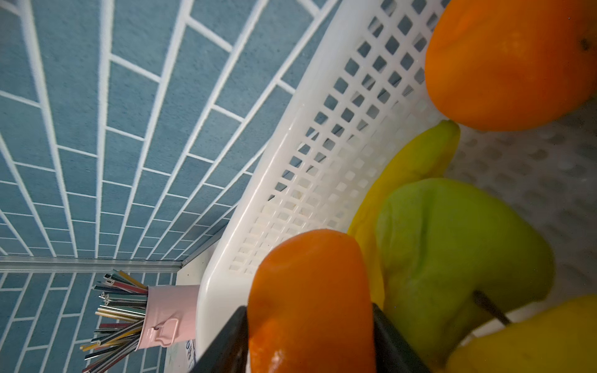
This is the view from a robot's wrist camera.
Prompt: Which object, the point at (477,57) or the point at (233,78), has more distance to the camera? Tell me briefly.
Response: The point at (233,78) lies farther out.

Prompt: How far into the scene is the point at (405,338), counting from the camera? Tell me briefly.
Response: About 85mm from the camera.

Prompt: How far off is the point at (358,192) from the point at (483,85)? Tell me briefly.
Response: Approximately 100mm.

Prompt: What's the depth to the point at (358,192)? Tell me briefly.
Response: 174mm from the camera.

